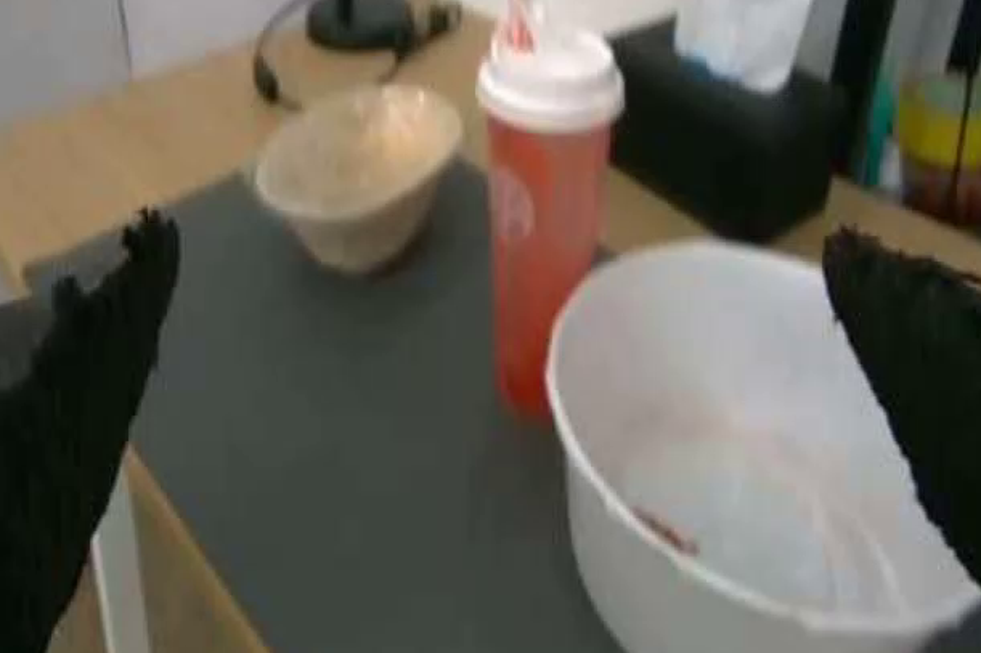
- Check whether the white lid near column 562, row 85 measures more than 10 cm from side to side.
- no
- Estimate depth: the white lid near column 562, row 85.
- Close to 44.7 cm.
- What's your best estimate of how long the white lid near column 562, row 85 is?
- Maybe 8.5 cm.
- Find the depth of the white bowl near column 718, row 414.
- 51.9 cm or so.
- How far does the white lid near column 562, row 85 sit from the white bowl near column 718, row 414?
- About 20.5 cm, straight-line.
